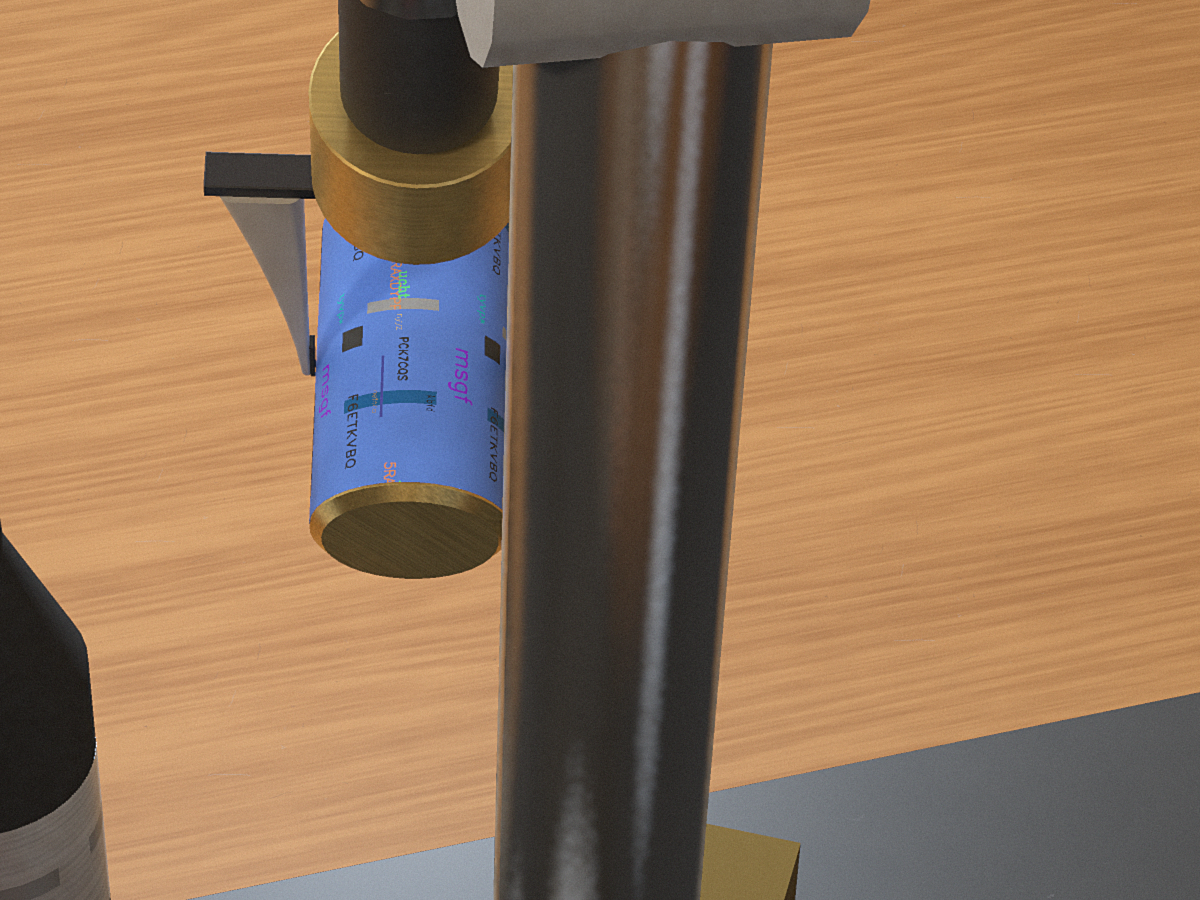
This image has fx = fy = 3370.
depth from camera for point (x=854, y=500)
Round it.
Approx. 2.3 m
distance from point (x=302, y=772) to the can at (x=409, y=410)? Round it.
Approx. 1.1 m
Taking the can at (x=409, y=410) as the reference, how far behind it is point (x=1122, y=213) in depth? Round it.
Approx. 1.5 m
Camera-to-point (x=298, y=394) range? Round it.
Approx. 2.4 m
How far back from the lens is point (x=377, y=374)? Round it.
Approx. 1.1 m
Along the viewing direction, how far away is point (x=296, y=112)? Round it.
Approx. 2.7 m
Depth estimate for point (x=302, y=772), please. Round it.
Approx. 2.1 m
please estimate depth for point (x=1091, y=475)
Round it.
Approx. 2.4 m
